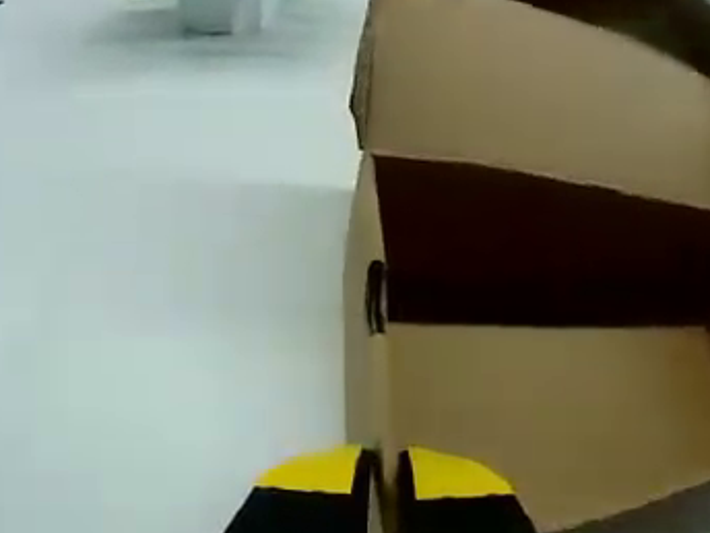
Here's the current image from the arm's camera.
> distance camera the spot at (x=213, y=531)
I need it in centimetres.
15.7
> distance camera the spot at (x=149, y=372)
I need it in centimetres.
20.0
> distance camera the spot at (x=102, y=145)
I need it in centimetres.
30.9
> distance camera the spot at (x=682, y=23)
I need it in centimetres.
20.9
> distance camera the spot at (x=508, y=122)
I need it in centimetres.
20.5
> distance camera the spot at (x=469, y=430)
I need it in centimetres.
18.9
